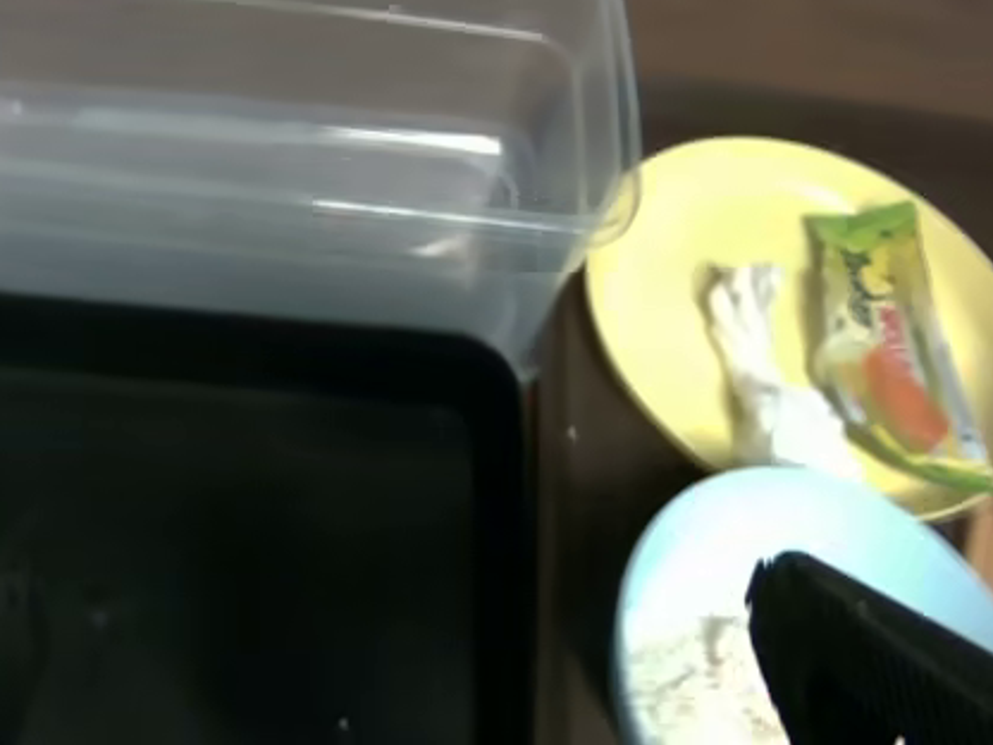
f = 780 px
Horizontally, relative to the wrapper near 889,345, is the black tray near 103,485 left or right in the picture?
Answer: Left.
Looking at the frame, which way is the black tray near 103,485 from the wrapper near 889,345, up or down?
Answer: Down.
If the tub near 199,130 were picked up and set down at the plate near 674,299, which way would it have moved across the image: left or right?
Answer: Right.
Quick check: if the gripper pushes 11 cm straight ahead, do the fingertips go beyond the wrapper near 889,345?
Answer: No.
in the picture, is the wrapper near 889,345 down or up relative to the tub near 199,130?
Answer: Down.
